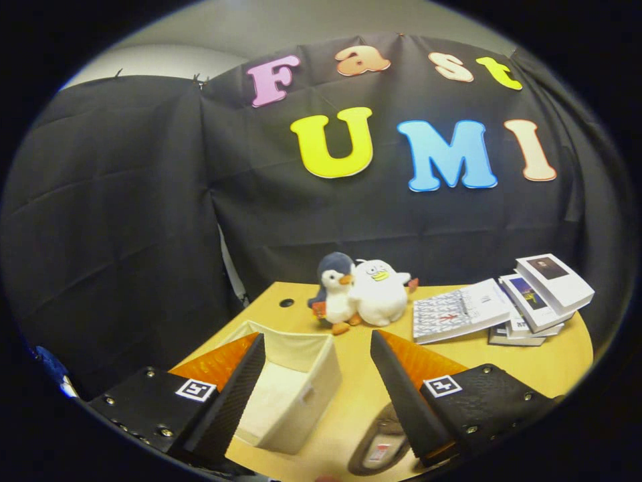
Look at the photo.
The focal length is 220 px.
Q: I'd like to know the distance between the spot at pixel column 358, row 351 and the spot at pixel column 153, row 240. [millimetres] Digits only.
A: 867
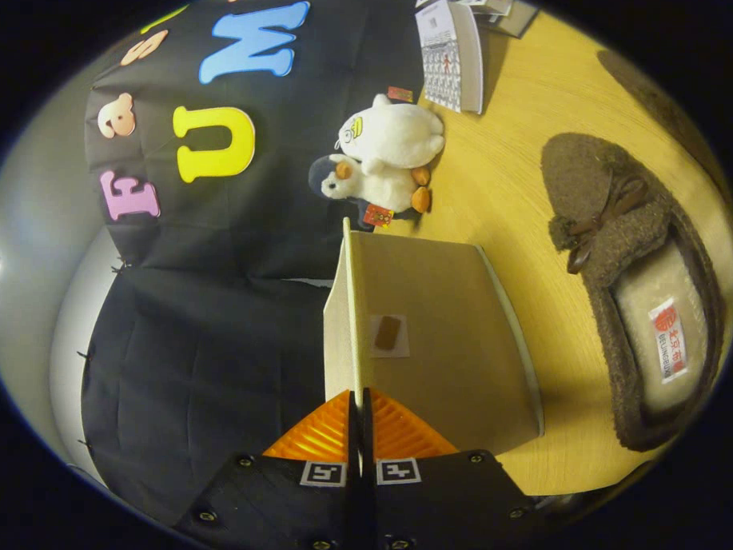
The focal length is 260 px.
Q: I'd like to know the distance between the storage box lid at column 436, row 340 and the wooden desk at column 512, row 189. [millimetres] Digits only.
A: 216
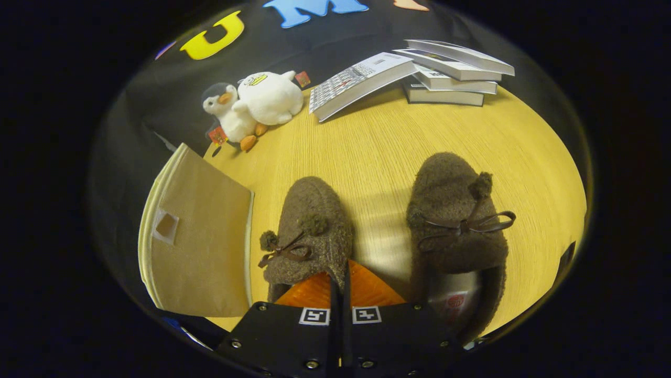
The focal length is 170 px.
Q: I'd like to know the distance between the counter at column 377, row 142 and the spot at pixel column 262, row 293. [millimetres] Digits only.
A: 334
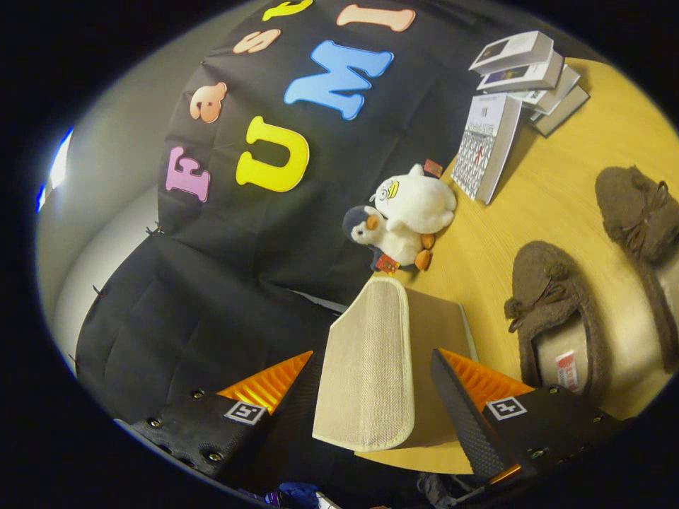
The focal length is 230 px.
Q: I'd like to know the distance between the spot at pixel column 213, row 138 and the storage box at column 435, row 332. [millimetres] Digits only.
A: 1081
